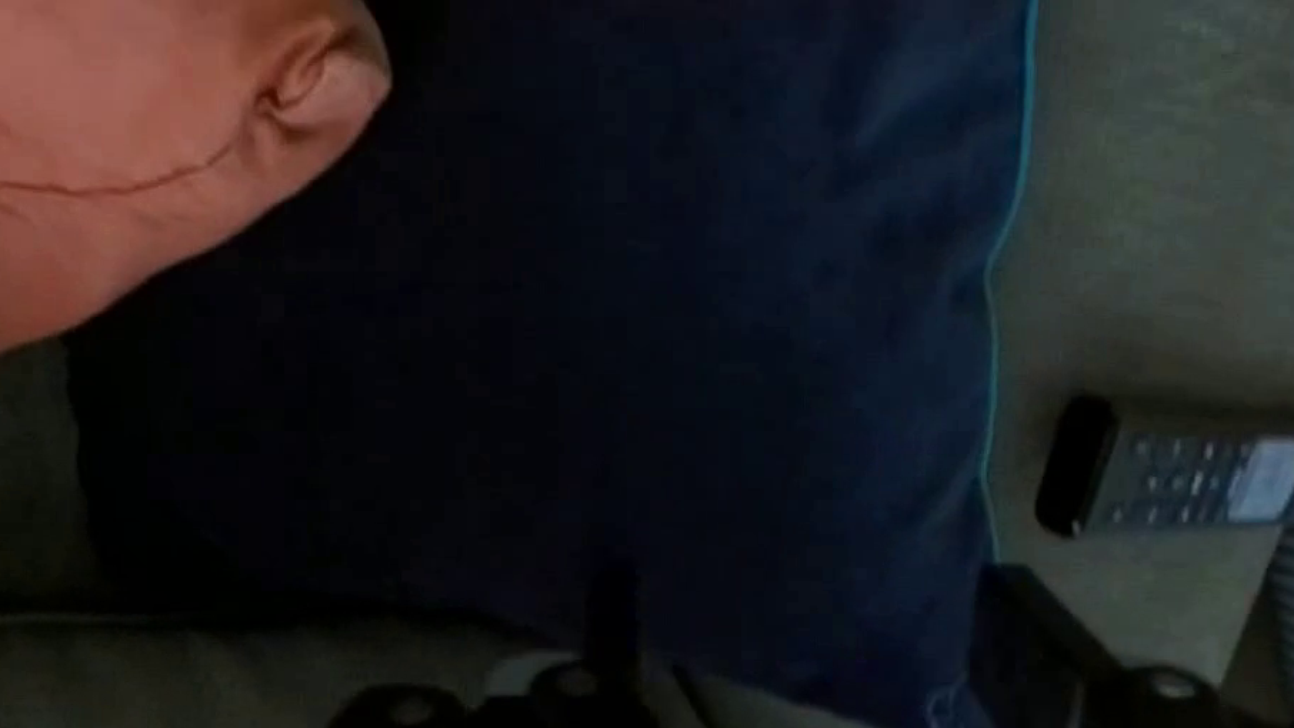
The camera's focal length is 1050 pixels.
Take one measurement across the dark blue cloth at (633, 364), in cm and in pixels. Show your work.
Physical size ≈ 37.7 cm
Edge pixels: (72, 339), (990, 380)
Size in the image = √((990 − 72)² + (380 − 339)²) = 919 px
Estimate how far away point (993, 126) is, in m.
0.354
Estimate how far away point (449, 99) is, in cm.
33.0
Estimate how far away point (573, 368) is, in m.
0.360
